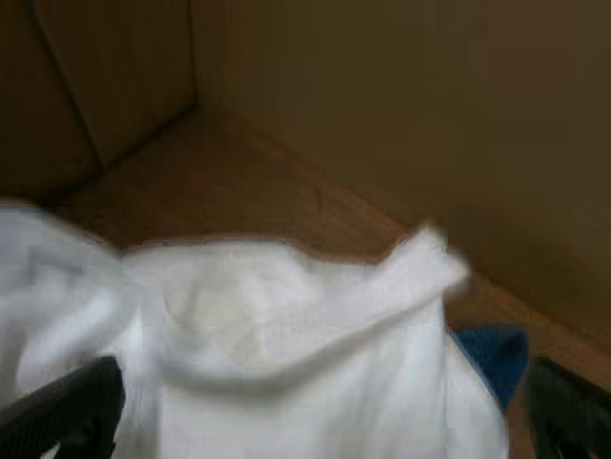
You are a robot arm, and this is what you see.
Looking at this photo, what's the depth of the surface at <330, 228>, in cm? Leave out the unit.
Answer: 33.8
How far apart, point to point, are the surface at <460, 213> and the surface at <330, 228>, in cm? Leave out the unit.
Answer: 10.2
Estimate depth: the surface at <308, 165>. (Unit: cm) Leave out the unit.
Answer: 36.5
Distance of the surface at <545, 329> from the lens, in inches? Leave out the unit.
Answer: 12.2
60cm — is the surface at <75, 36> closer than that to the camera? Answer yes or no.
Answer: Yes
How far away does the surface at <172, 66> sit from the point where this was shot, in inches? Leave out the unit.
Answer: 13.4
